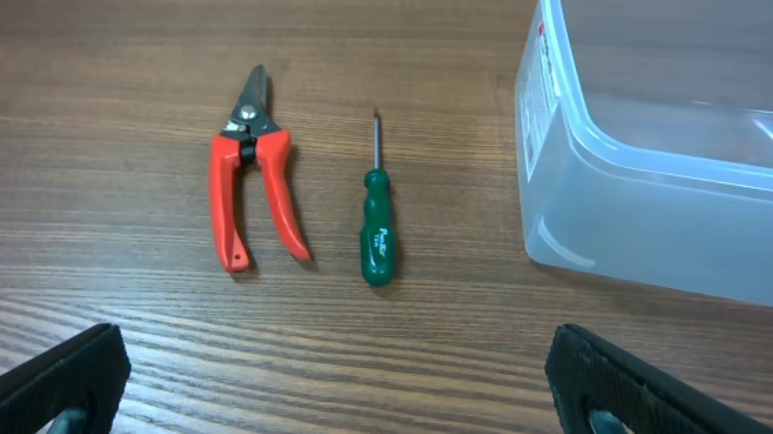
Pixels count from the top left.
Q: what depth is the green screwdriver at
A: ~24.0 cm
Q: What forward advance puts the fingertips level with the red cutters?
A: ~17.2 cm
Q: Is the green screwdriver within 3 cm of the gripper's line of approach?
A: no
